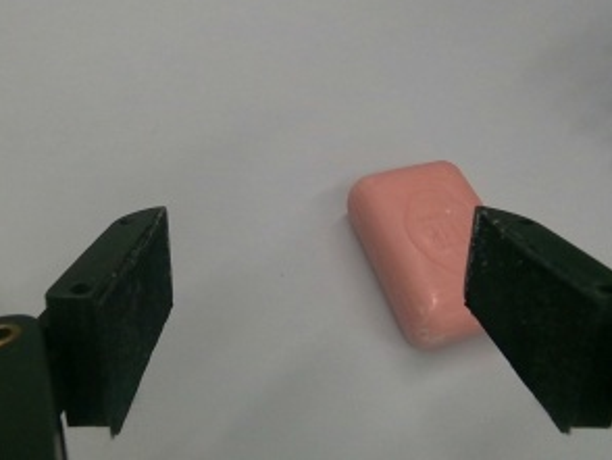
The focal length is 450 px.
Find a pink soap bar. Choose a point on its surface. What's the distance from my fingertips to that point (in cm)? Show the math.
Where the fingertips would meet: at (309, 240), depth ≈ 11.4 cm
Pink soap bar: at (413, 205), depth ≈ 19.3 cm
Forward = object depth - fingertip depth = 19.3 - 11.4 = 7.9 cm
Right of the fingertips ≈ 5.1 cm
Down from the fingertips ≈ -1.0 cm
Straight-line distance = sqrt(forward^2 + right^2 + down^2) = sqrt(7.9^2 + 5.1^2 + (-1.0)^2) = 9.5 cm
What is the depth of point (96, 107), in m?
0.259
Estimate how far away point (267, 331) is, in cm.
18.7
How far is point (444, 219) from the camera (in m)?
0.188
